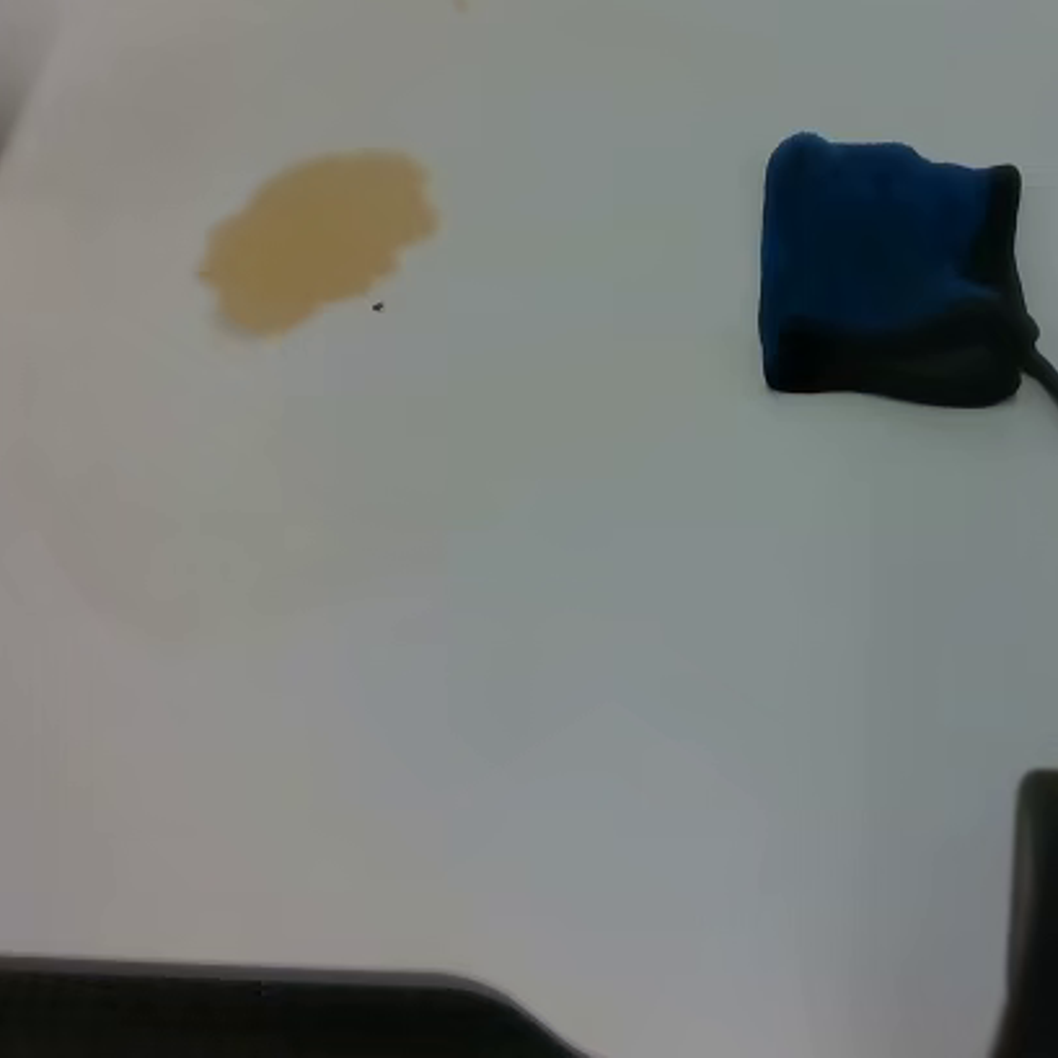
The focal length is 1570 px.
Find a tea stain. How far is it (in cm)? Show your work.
Position in the image: (322, 239)
Endpoints: (215, 288), (423, 183)
Size in the image = sqrt((423 - 215)^2 + (288 - 183)^2) = 233 px
Physical size ≈ 9.0 cm
Depth = focal length * physical size / size in the image = 1570 * 9.0 / 233 = 60.6 cm
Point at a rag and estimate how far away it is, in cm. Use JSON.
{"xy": [883, 259], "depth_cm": 58.3}
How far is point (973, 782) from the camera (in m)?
0.489
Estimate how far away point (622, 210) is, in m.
0.620
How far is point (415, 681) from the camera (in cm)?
51.3
